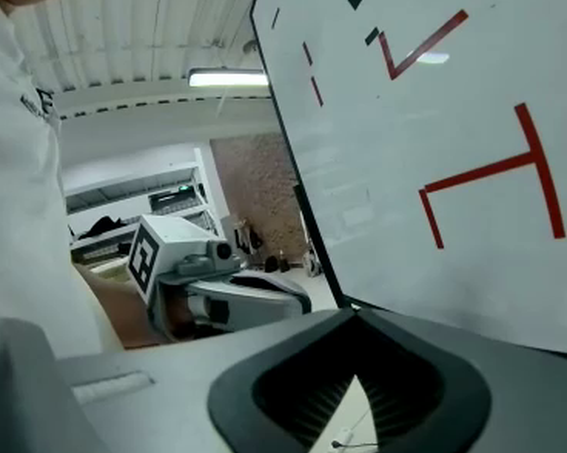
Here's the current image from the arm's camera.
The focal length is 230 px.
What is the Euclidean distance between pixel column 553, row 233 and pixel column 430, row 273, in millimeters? 175 mm
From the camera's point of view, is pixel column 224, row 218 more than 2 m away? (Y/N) Y
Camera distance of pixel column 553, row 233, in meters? 0.112 m
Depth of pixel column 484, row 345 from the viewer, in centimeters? 5.3 cm
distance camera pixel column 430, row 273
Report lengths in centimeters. 27.6 cm
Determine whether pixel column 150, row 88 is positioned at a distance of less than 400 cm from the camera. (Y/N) Y
